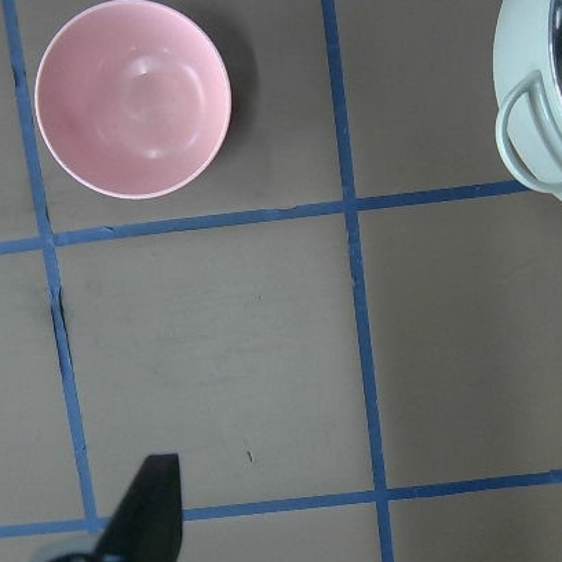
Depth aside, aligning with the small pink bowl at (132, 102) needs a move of 16 cm left and 13 cm up.
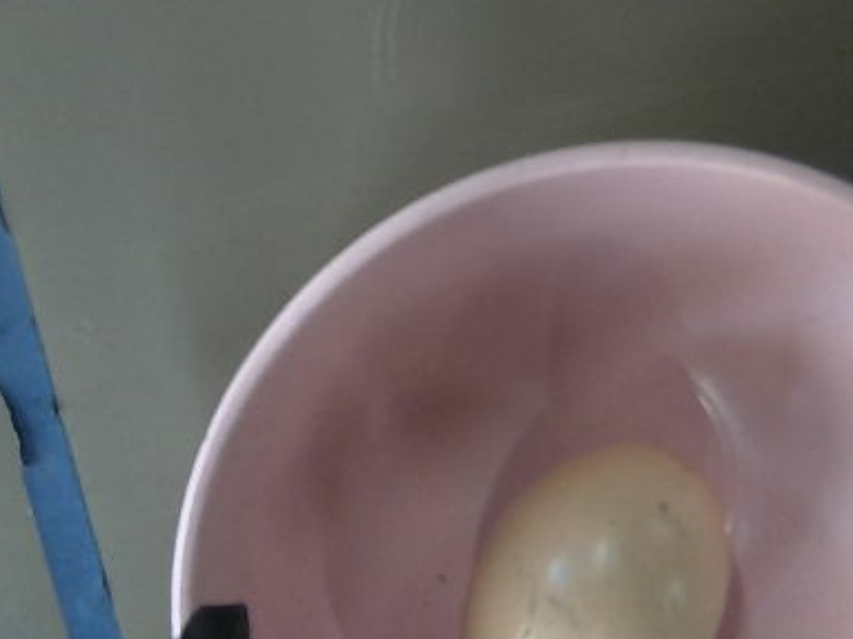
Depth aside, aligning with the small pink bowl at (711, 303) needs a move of 3 cm right and 5 cm up.
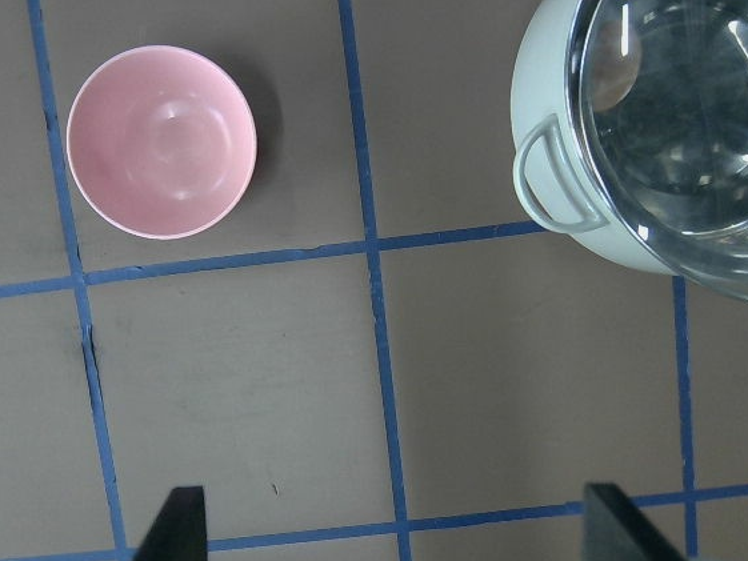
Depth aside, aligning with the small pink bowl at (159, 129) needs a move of 15 cm left and 14 cm up.
